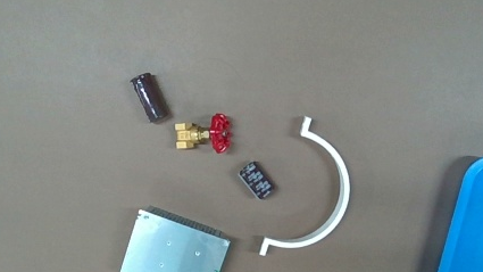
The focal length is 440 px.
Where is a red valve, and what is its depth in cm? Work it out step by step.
Position in the image: (219, 132)
Opposite edges: (219, 113), (219, 153)
Apparent span = 153 − 113 = 40 px
Physical span ≈ 5.1 cm
Depth = focal length × physical span / apparent span = 440 × 5.1 / 40 = 56.1 cm
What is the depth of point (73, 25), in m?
0.592
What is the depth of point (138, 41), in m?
0.592
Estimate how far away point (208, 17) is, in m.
0.583
